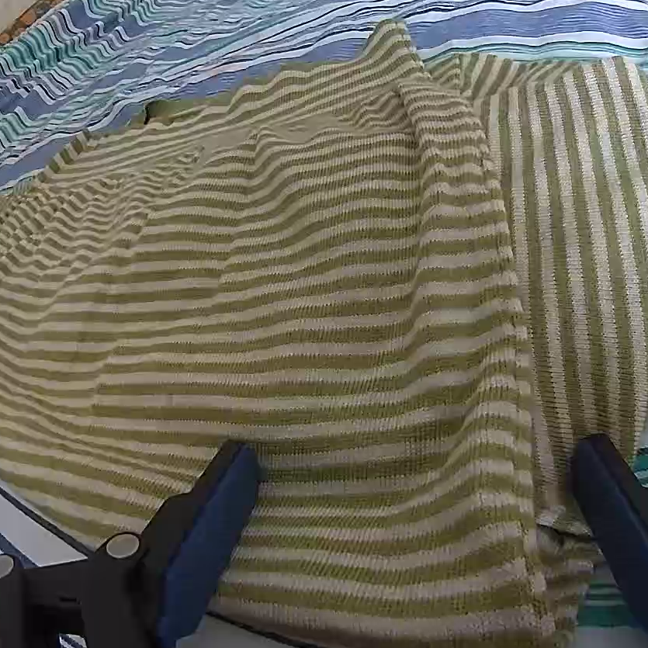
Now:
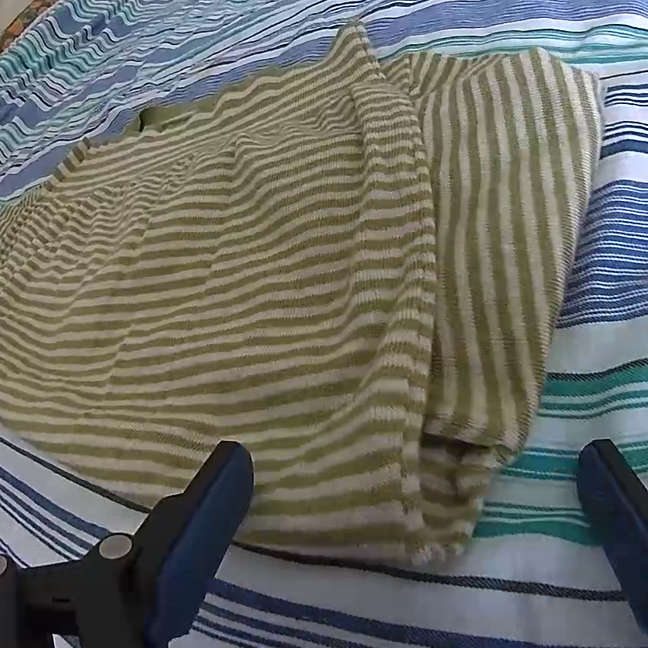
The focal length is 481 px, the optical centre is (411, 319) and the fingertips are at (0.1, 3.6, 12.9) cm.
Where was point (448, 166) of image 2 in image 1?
[522, 182]
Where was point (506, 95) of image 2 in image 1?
[587, 104]
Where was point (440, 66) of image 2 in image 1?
[494, 69]
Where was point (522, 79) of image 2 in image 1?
[606, 89]
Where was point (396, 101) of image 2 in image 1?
[453, 100]
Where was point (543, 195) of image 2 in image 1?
[639, 221]
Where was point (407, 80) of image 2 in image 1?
[457, 81]
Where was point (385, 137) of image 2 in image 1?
[446, 141]
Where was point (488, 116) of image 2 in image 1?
[567, 127]
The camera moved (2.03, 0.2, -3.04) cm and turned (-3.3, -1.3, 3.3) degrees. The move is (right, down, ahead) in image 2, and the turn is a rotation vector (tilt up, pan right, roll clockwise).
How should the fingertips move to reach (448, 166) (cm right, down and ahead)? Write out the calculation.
Same point in image 1: (522, 182)
Lens distortion: small
Without the rotation = (522, 182) rotated by (3.3, 1.3, -3.3) degrees = (527, 144)
Parallax in x = 527 - 448 = 79 px
Pixels from centre = 527 - 411 = 116 px
Depth = (focal length × move right - pixels from centre × move ahead) / parallax = (481 × 2.03 - 116 × (-3.04)) / 79 = (976.43 - (-352.64)) / 79 = 1329.07 / 79 = 16.8 cm
Right of the camera ≈ 1.4 cm
Down from the camera ≈ -5.5 cm
Offset = (right, down, depth) - fingertips = (1.4, -5.5, 16.8) - (0.1, 3.6, 12.9) = (1.3, -9.1, 3.9) cm
Between the fingers? no
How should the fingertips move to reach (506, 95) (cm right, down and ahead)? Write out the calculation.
Same point in image 1: (587, 104)
Lens distortion: too large to triangulate
Depth ≈ 17.0 cm
Right of the camera ≈ 3.7 cm
Down from the camera ≈ -8.7 cm
Offset = (right, down, depth) - fingertips = (3.7, -8.7, 17.0) - (0.1, 3.6, 12.9) = (3.6, -12.3, 4.1) cm
Between the fingers? no
